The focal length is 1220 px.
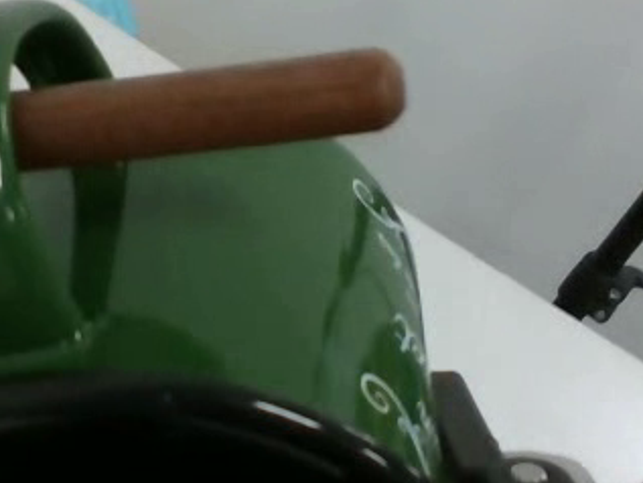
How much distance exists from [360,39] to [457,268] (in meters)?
0.372

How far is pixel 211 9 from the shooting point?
94.1 centimetres

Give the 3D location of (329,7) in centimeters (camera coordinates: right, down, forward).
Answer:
(0.5, -17.1, 91.4)

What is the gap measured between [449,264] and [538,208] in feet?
1.312

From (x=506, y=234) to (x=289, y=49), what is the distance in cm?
22.8

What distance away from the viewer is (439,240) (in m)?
0.600

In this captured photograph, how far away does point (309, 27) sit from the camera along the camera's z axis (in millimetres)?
927

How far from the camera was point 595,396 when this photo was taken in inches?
22.12

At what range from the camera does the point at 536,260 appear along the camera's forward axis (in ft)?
3.295

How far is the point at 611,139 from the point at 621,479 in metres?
0.438

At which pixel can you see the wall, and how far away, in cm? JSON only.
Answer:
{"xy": [437, 21], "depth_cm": 89.9}

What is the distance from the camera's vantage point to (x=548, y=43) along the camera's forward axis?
88.9cm

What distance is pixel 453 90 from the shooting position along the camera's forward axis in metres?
0.932

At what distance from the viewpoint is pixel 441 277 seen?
0.580 metres

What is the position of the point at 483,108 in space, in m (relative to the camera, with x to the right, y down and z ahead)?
(0.119, -0.098, 0.935)

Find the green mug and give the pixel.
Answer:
[232, 264]
